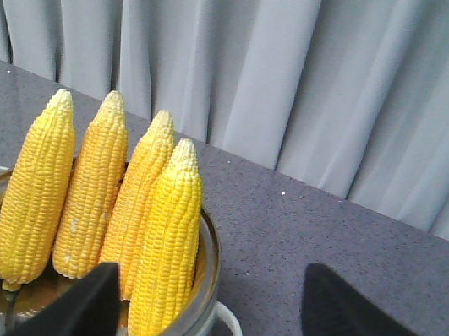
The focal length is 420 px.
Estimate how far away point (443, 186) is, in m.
0.603
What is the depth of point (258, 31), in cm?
60.7
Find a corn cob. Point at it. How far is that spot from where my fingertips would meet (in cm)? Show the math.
Where the fingertips would meet: pixel (214, 294), depth ~ 12.0 cm
Corn cob: pixel (30, 215), depth ~ 37.0 cm
Ahead = object depth - fingertip depth = 37.0 - 12.0 = 25.0 cm
Right of the fingertips ~ -16.2 cm
Down from the fingertips ~ -0.7 cm
Total distance = sqrt(ahead**2 + right**2 + down**2) = sqrt(25.0**2 + (-16.2)**2 + (-0.7)**2) = 29.8 cm
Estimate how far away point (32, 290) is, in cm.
39.2
